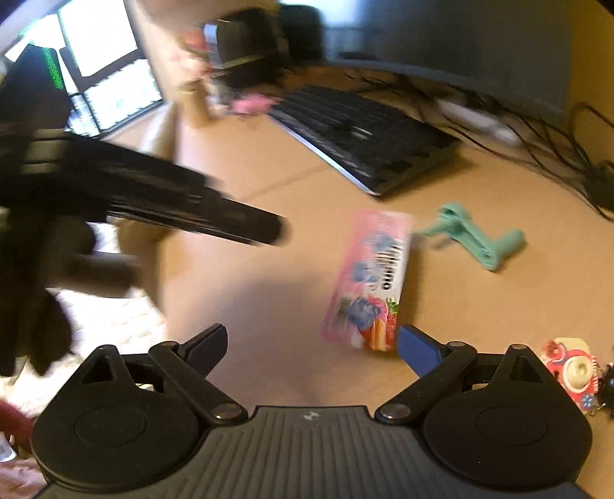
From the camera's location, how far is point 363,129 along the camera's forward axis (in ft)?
1.055

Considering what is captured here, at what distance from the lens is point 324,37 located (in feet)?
1.522

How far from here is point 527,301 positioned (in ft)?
0.516

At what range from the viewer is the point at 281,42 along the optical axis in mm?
591

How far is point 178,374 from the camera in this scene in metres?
0.070

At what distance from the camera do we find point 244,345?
19.3 centimetres

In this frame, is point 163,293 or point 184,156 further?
point 184,156

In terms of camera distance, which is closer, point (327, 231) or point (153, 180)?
point (153, 180)

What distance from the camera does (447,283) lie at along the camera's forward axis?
188 mm

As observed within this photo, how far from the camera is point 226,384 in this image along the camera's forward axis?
0.173 meters

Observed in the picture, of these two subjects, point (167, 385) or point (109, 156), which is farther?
point (109, 156)

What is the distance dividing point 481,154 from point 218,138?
0.505 metres

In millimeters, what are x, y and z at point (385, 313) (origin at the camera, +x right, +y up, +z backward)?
(46, -33, -166)

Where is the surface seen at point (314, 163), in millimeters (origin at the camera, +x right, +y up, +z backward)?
(7, 125, -361)

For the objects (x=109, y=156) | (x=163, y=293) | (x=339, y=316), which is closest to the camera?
(x=109, y=156)

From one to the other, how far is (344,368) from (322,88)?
1.676ft

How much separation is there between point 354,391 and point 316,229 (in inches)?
6.21

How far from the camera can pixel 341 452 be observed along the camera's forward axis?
0.043 m

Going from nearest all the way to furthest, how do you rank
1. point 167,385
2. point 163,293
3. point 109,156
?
point 167,385 → point 109,156 → point 163,293

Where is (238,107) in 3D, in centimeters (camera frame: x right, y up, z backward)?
(-17.8, 38.2, -63.5)

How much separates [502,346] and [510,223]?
128mm

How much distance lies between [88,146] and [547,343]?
10.55 inches

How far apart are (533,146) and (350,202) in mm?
298
